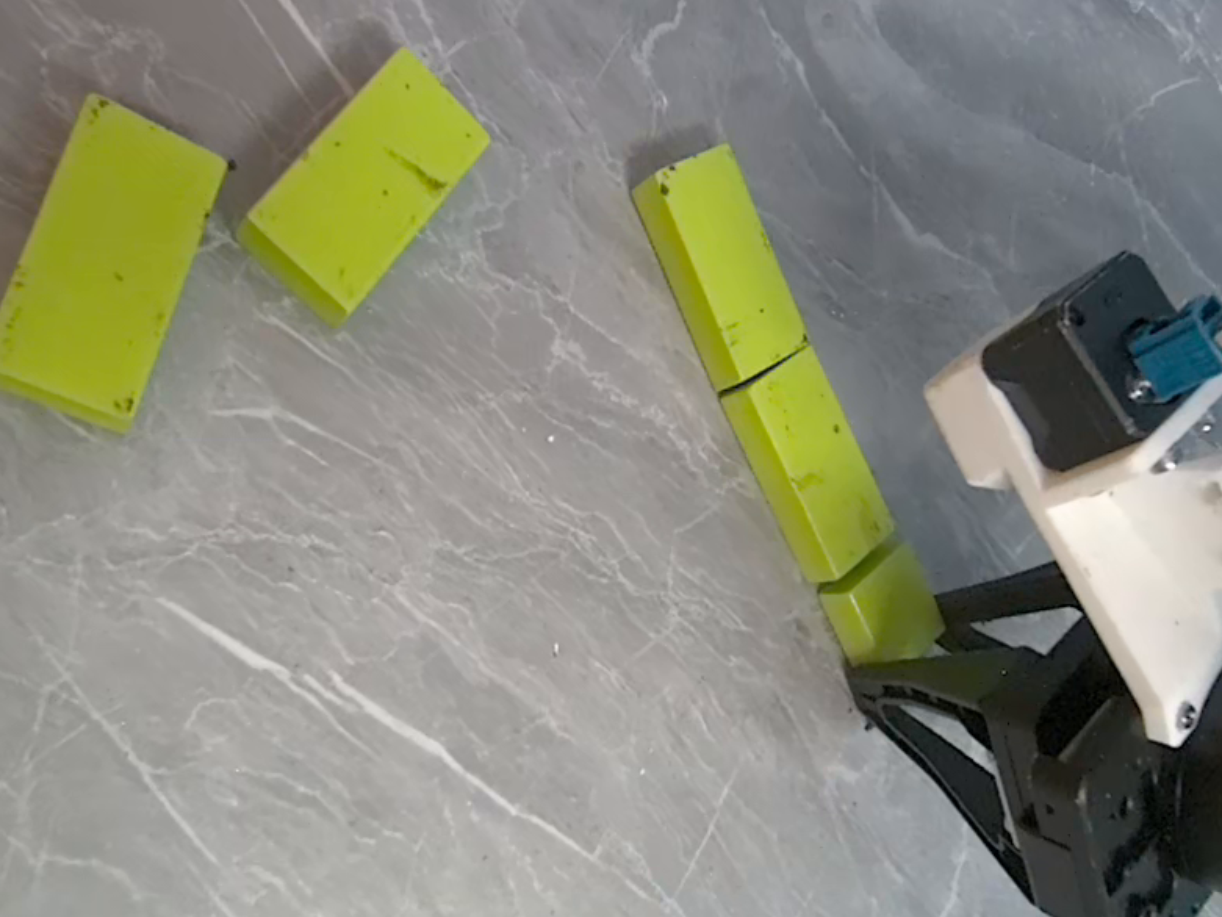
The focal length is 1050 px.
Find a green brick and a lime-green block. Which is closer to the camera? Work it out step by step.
Green brick: pixel (698, 212), depth ≈ 29.7 cm
Lime-green block: pixel (354, 199), depth ≈ 24.6 cm
Depths: 24.6 < 29.7
Answer: lime-green block
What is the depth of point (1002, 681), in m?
0.268
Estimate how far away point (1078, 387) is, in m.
0.218
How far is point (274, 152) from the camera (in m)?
0.251
